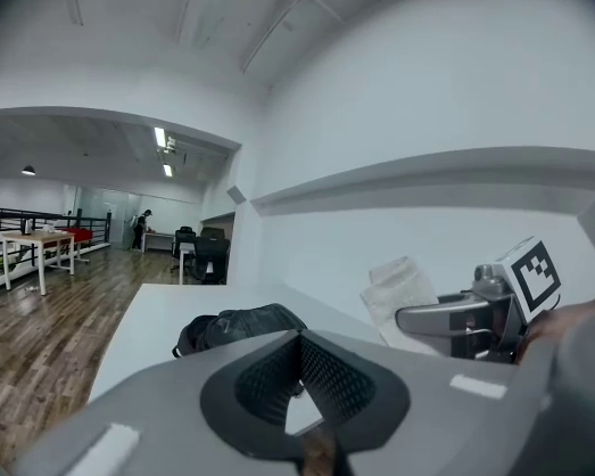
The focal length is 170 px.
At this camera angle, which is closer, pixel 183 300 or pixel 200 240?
pixel 183 300

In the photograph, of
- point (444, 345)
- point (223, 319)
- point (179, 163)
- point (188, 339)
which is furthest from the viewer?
point (179, 163)

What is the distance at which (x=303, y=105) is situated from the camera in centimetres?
125.0

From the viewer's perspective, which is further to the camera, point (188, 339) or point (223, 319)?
point (223, 319)

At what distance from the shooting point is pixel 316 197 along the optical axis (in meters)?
1.209

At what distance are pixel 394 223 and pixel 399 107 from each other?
1.770 feet

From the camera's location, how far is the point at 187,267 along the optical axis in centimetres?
322.0

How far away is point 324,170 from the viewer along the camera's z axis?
0.937m

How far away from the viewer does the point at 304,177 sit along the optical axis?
3.553 feet

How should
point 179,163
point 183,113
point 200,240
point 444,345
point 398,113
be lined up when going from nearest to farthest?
point 444,345 → point 398,113 → point 183,113 → point 200,240 → point 179,163

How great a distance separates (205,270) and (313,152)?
2.109 meters

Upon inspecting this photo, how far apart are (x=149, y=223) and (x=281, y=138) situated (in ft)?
18.341

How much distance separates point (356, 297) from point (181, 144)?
160.22 inches

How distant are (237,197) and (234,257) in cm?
70.5

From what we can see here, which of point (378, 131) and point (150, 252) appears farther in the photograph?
point (150, 252)

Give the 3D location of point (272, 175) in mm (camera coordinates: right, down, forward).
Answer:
(-219, -546, 1464)

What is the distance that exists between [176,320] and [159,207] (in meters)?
6.017

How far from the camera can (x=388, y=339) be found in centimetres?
17.1

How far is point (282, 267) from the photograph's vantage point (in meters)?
1.440

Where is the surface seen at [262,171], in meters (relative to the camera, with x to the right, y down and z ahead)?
(-0.354, -0.673, 1.665)

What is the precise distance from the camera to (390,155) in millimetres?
627

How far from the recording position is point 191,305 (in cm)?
68.2

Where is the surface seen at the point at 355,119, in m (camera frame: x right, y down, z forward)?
(0.307, -0.642, 0.803)
